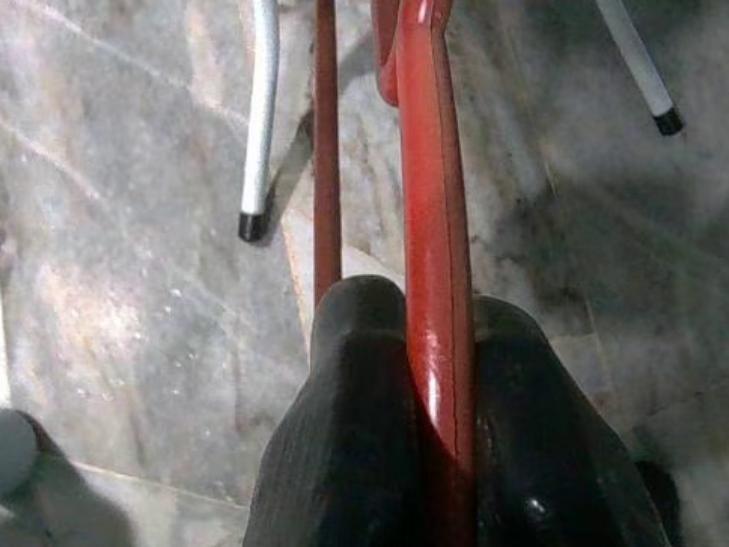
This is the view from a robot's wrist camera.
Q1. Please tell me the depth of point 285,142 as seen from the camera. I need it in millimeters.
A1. Depth: 689 millimeters.

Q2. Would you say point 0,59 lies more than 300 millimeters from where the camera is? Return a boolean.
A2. true

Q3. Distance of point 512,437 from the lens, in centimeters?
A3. Point 512,437 sits about 5.8 centimeters away.

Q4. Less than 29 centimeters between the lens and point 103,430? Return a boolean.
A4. false

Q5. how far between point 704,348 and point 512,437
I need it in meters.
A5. roughly 0.703 meters

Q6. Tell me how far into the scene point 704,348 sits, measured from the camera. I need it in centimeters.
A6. The camera is 65.8 centimeters from point 704,348.

